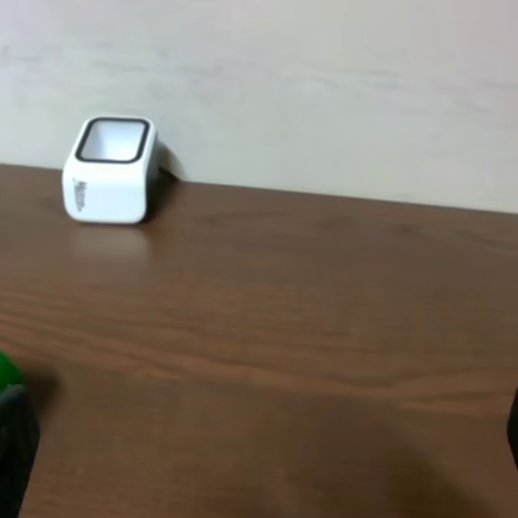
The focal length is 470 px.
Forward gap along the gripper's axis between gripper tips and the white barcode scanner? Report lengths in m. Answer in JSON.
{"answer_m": 0.405}
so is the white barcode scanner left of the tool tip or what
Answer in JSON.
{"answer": true}
